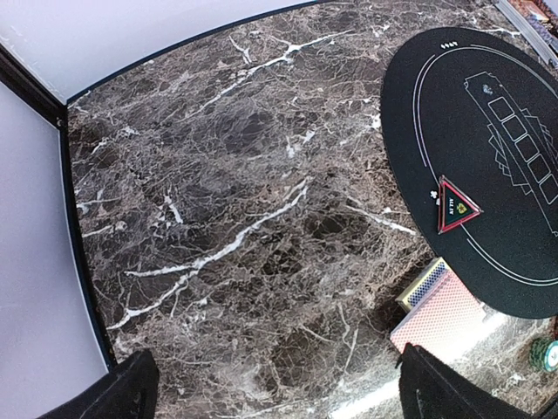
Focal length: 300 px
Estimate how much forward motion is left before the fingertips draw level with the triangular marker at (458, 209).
21.9 cm
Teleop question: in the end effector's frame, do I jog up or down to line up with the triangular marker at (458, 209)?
down
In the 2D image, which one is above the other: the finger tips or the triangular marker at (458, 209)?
the triangular marker at (458, 209)
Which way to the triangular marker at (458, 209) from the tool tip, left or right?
right
